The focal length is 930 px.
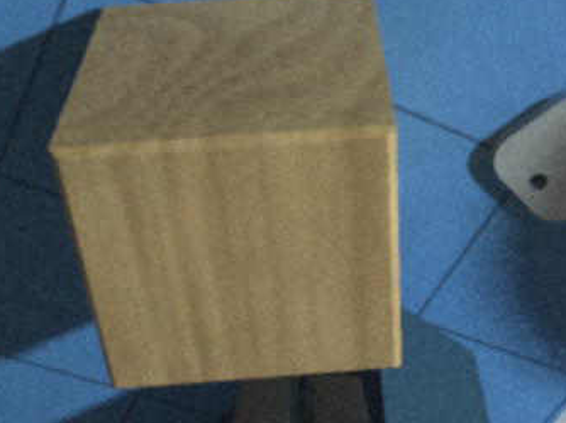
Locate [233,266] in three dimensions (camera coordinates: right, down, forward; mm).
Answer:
(-7, 8, 136)

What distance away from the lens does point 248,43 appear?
0.145 metres

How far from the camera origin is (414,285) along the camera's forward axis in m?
0.200

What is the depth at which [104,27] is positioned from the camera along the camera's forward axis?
0.502 ft

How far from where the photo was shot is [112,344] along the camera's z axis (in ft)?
0.478

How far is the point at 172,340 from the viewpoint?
5.72 inches

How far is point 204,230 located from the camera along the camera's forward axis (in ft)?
0.434

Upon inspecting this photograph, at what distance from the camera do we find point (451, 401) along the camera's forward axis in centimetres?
19.1

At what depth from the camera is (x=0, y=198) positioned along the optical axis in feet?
0.611

